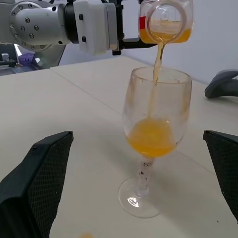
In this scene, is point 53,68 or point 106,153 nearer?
point 106,153

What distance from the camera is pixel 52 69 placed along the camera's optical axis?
732 mm

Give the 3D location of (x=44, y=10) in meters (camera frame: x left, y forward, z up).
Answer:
(0.087, 0.224, 0.126)

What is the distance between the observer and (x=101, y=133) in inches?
15.75

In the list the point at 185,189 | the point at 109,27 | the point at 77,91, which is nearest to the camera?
the point at 109,27

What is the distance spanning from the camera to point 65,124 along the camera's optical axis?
1.369 ft

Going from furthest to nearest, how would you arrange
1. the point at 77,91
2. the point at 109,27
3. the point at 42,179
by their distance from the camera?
the point at 77,91 → the point at 109,27 → the point at 42,179

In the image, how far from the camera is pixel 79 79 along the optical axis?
65.9 centimetres

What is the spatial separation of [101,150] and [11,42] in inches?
8.56

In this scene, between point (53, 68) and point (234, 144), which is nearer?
point (234, 144)

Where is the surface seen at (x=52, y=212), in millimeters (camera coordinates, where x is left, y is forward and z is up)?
(26, 75, -37)

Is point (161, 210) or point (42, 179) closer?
point (42, 179)

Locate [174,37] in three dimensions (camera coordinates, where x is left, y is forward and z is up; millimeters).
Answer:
(-50, 173, 72)

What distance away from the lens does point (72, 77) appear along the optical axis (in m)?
0.678

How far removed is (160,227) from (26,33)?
11.46 inches

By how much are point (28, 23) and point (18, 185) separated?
227mm

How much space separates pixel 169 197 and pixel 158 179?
0.112ft

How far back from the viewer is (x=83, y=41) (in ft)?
0.720

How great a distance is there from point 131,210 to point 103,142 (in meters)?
0.148

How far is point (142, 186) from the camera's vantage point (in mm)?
273

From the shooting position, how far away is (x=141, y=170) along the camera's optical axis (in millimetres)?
253

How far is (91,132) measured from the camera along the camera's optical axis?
40.1 cm

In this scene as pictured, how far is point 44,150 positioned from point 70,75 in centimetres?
65.6
